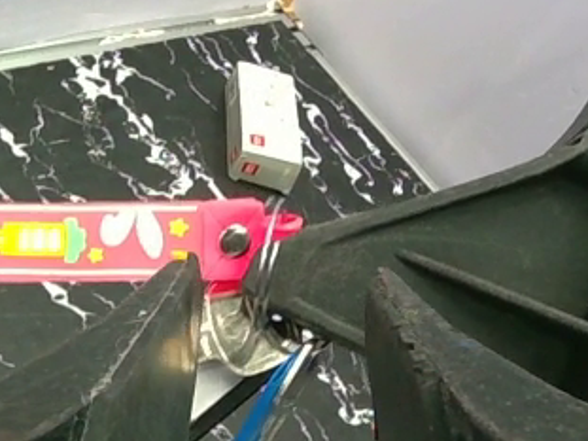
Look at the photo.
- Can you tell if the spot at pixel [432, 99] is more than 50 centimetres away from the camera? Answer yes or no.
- yes
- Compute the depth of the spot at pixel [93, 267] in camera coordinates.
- about 16.6 centimetres
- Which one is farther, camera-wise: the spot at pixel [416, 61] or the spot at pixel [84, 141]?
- the spot at pixel [416, 61]
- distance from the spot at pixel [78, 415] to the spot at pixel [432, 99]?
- about 71.8 centimetres
